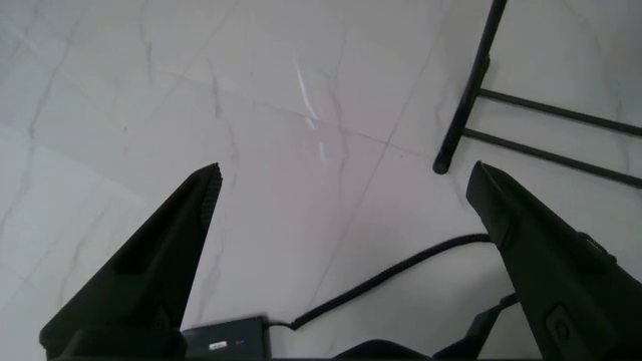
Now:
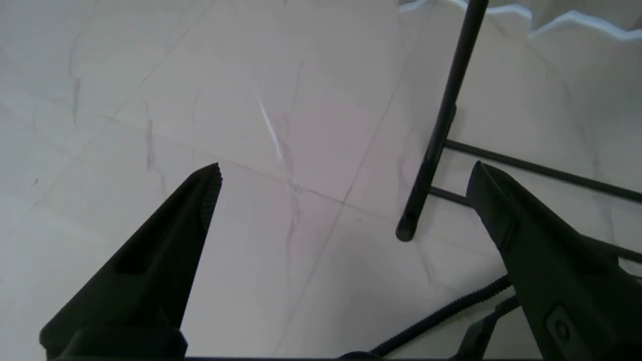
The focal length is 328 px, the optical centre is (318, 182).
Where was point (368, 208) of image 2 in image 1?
[409, 147]
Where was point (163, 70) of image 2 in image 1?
[222, 34]
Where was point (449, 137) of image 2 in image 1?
[483, 87]
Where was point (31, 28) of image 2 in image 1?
[103, 0]
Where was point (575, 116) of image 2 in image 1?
[603, 66]
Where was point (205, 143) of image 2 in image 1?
[264, 96]
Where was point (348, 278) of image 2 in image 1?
[392, 203]
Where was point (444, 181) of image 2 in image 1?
[477, 124]
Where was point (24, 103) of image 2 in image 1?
[105, 66]
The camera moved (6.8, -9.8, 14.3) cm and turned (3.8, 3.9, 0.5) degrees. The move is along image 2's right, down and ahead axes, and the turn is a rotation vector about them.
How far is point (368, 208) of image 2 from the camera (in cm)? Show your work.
Match in image 1: (409, 147)
Lens distortion: small
Corrected for the turn = (409, 147) rotated by (-3.8, -3.9, -0.5) degrees = (385, 169)
Shift in y = 169 - 208 = -39 px
Pixels from centre = 169 - 182 = -13 px
Depth = (focal length * move down - pixels from centre * move ahead) / shift = (328 * (-9.8) - (-13) * 14.3) / (-39) = (-3214.4 - (-185.9)) / (-39) = -3028.5 / (-39) = 77.7 cm
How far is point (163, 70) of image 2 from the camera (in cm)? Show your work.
Match in image 1: (222, 34)
Lens distortion: small
Corrected for the turn = (222, 34) rotated by (-3.8, -3.9, -0.5) degrees = (199, 57)
Shift in x = 199 - 163 = 36 px
Pixels from centre = 199 - 318 = -119 px
Depth = (focal length * move right - pixels from centre * move ahead) / shift = (328 * 6.8 - (-119) * 14.3) / 36 = (2230.4 - (-1701.7)) / 36 = 3932.1 / 36 = 109.2 cm
